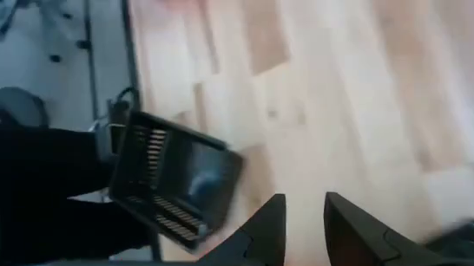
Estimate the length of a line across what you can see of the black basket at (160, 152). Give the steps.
Physical size ~ 12.0 cm
Opposite edges: (155, 228), (191, 130)
Size in the image = sqrt((191 - 155)**2 + (228 - 130)**2) = 104 px
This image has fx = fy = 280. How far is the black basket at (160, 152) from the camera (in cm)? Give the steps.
Depth = focal length * physical size / size in the image = 280 * 12.0 / 104 = 32.3 cm
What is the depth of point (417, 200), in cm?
23.8
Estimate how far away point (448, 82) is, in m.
0.234
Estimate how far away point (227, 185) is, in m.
0.315
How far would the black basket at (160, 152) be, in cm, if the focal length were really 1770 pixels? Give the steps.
Depth = focal length * physical size / size in the image = 1770 * 12.0 / 104 = 204.2 cm
